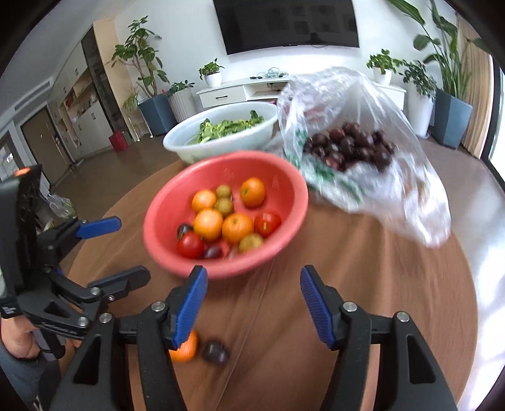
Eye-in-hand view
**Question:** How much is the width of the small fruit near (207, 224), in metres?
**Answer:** ~0.034 m.

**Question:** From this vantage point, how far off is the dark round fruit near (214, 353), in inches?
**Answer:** ~5.3 in.

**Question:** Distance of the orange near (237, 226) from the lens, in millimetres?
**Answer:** ~218 mm.

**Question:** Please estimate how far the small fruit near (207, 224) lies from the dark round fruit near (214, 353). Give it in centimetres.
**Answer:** ~14.2 cm.

